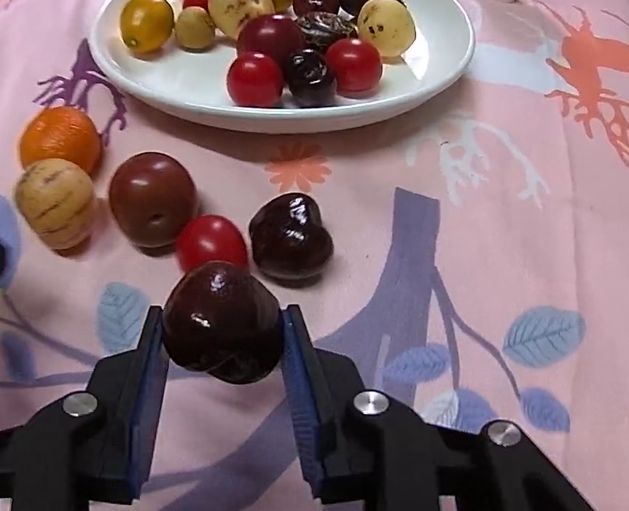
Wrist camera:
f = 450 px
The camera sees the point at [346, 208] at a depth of twenty-one centimetres.
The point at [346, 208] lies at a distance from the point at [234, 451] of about twelve centimetres.
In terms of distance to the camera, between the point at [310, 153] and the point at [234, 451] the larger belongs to the point at [310, 153].
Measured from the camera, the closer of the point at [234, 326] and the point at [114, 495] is the point at [114, 495].
